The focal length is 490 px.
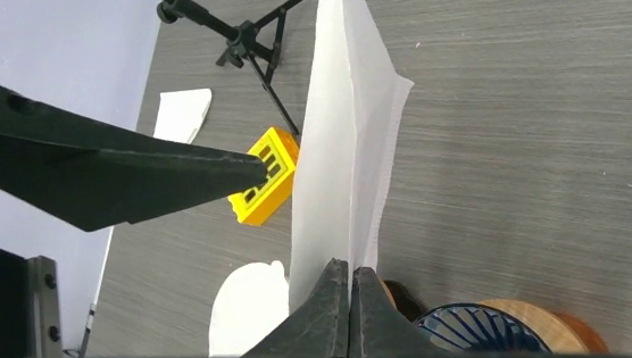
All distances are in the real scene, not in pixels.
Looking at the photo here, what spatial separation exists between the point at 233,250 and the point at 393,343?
54.6 cm

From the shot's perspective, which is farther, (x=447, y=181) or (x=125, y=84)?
(x=125, y=84)

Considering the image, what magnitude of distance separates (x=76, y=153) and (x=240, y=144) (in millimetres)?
485

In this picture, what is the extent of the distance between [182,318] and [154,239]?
0.132 metres

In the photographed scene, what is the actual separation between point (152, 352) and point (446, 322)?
539 mm

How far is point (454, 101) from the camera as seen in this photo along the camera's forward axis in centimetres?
47.0

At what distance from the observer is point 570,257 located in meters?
0.376

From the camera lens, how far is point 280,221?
0.576m

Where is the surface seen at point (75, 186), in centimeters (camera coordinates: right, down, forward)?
(-8.0, 0.3, 17.3)

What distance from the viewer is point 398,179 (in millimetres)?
490

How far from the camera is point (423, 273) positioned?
45.2cm

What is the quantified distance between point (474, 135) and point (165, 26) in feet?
1.803

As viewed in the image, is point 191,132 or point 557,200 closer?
point 557,200

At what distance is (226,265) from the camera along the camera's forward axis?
0.616 meters

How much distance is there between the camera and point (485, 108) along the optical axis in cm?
44.8

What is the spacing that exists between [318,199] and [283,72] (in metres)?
0.513

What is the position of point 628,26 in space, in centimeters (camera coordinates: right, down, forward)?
(25.4, -12.5, 38.7)

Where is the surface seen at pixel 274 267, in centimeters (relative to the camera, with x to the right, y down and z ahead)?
(-2.7, 6.0, 33.0)

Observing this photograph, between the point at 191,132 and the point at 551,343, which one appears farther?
the point at 191,132

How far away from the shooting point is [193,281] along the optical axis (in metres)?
0.648

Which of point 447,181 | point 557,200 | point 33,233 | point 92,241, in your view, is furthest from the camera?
point 92,241

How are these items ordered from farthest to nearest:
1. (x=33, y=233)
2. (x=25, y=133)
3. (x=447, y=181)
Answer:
(x=33, y=233) → (x=447, y=181) → (x=25, y=133)

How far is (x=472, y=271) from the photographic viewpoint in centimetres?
42.4
